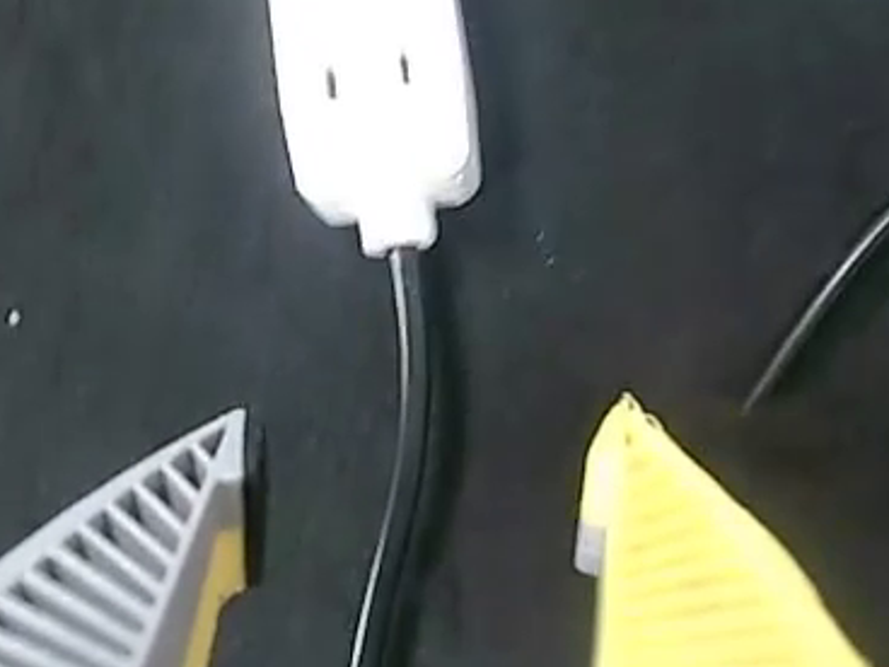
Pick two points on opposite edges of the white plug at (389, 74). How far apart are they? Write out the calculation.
True span ≈ 3.0 cm
Endpoints: (277, 93), (468, 62)
Span in the image = sqrt((468 - 277)^2 + (93 - 62)^2) = 193 px
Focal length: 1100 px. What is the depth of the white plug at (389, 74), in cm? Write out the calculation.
Depth = focal length * true span / span in the image = 1100 * 3.0 / 193 = 17.1 cm
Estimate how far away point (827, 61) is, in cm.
17.3
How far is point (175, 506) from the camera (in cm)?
11.0
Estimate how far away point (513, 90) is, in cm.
18.5
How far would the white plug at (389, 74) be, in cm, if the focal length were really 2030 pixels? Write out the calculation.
Depth = focal length * true span / span in the image = 2030 * 3.0 / 193 = 31.6 cm
